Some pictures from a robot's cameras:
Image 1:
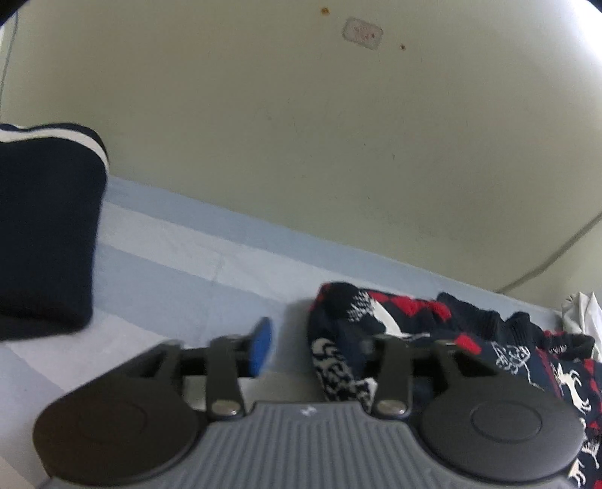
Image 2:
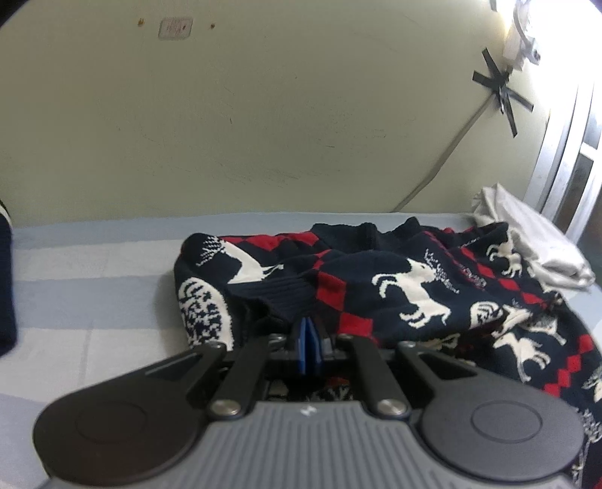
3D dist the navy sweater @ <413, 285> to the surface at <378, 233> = 4 inches
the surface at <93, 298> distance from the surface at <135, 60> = 10 inches
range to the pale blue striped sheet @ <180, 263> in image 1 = 8 inches
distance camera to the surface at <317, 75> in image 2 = 11 inches
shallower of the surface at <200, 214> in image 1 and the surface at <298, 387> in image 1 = the surface at <298, 387> in image 1
